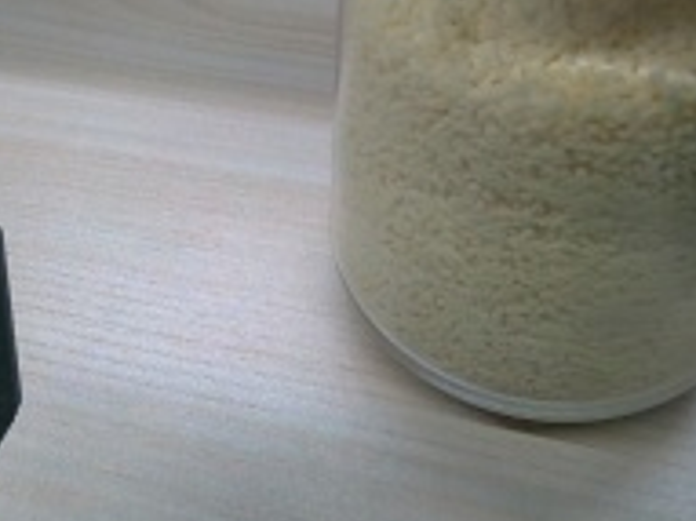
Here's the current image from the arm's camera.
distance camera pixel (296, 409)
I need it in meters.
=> 0.087 m.
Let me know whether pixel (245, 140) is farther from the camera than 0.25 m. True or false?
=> False.
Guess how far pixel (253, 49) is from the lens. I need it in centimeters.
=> 12.7 cm.
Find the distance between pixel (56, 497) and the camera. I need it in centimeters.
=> 8.2 cm.
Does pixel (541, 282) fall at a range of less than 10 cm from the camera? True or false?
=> True.
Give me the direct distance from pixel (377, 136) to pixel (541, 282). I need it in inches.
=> 0.7 in.
